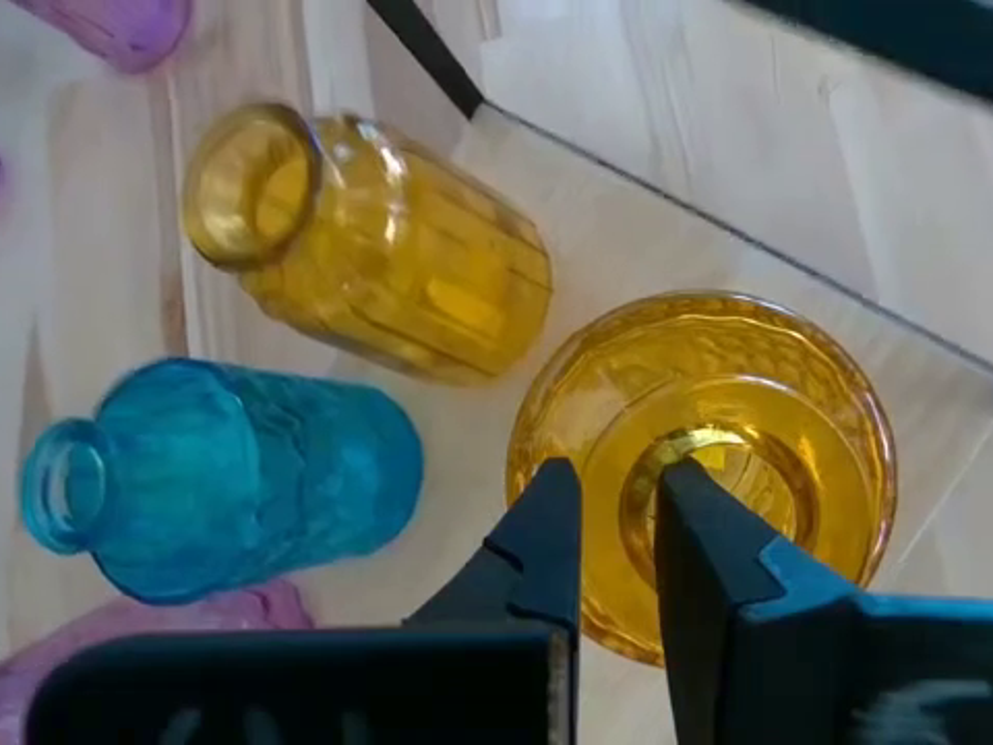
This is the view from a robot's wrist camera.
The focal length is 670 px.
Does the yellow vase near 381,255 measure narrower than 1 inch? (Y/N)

N

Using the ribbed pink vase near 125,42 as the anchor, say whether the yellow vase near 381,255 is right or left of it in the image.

right

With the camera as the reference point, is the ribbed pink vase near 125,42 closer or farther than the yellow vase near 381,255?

farther

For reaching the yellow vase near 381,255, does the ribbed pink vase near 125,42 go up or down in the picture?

down

